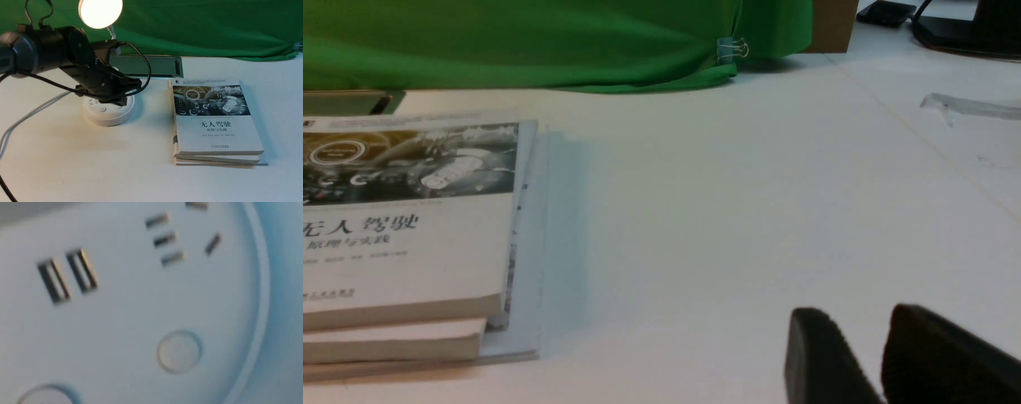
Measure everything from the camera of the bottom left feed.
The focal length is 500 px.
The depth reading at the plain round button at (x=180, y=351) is fifteen centimetres.
